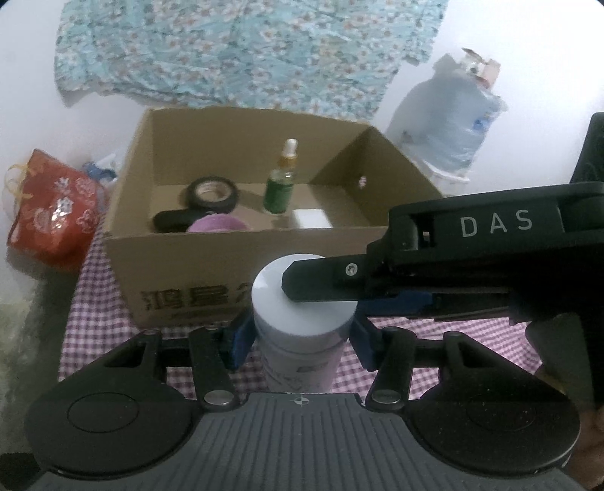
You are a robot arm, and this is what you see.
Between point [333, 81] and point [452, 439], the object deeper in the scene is point [333, 81].
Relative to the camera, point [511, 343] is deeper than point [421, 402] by 24.4 centimeters.
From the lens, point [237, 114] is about 30.3 centimeters away.
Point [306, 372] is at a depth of 12.3 centimeters.
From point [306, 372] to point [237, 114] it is 29.2 centimeters.
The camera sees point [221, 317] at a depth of 22.2 centimeters.
